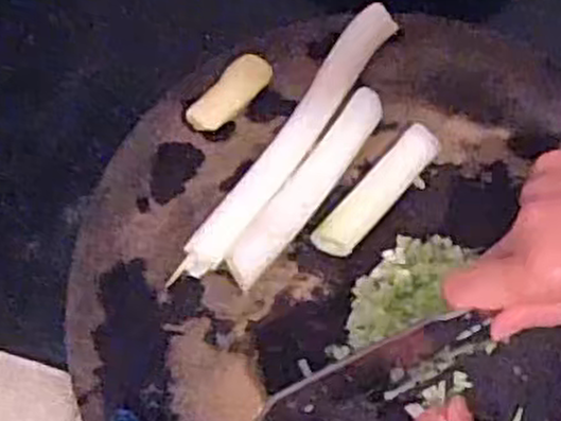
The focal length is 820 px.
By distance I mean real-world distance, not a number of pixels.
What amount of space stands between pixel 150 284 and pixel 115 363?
4.9 centimetres

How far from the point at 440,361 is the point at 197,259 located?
0.494 ft

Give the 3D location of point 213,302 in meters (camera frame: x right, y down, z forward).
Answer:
(-0.039, 0.054, 0.486)

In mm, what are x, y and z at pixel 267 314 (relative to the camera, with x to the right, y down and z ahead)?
(-7, 61, 482)

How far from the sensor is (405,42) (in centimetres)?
52.5

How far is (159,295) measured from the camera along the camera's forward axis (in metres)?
0.489

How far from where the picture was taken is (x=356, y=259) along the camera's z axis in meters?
0.486

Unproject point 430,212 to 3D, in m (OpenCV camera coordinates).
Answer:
(0.090, 0.001, 0.492)

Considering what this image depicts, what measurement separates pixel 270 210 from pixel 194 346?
90mm

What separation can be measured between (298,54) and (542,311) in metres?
0.248

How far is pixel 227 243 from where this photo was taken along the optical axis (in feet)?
1.576

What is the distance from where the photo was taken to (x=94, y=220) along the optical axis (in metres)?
0.506

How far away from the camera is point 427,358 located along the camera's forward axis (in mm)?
450

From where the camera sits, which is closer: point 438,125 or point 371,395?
point 371,395

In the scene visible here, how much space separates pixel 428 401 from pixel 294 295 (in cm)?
9.9

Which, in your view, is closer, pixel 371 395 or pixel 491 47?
pixel 371 395

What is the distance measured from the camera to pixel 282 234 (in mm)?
476

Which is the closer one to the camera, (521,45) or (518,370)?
(518,370)

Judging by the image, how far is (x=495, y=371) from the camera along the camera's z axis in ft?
1.500

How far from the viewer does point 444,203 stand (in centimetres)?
49.2

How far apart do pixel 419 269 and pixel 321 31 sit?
172mm
